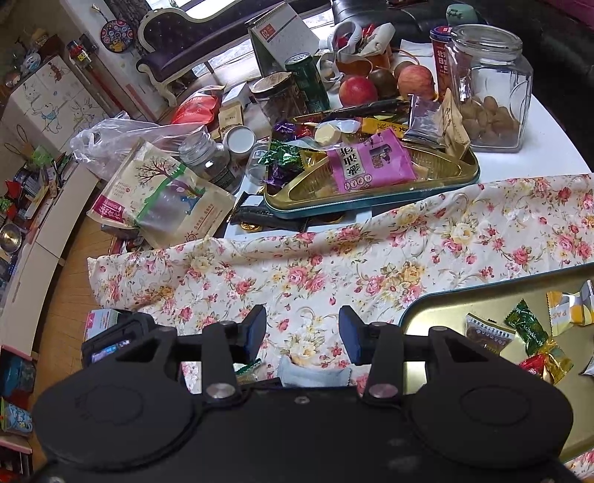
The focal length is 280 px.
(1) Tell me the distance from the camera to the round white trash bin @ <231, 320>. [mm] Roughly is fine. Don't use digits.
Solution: no round white trash bin in this image
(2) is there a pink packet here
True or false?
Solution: true
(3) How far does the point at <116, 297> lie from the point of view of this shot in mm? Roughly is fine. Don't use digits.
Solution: four hundred six millimetres
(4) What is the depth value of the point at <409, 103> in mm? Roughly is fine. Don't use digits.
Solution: three hundred sixty-two millimetres
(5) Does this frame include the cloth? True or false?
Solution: true
